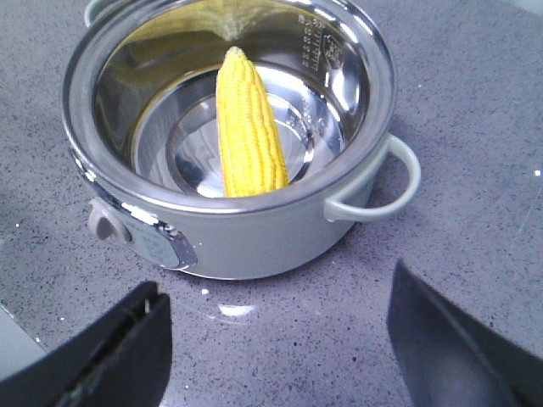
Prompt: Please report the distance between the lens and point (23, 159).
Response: 43.0 centimeters

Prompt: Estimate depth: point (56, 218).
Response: 39.6 centimeters

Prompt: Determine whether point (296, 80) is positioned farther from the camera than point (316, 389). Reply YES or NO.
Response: YES

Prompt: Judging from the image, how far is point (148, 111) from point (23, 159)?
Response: 15.1 centimeters

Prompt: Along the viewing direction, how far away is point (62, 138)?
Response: 44.4 centimeters

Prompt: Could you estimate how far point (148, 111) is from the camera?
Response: 38.8 centimeters

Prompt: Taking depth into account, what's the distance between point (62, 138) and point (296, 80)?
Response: 25.3 centimeters

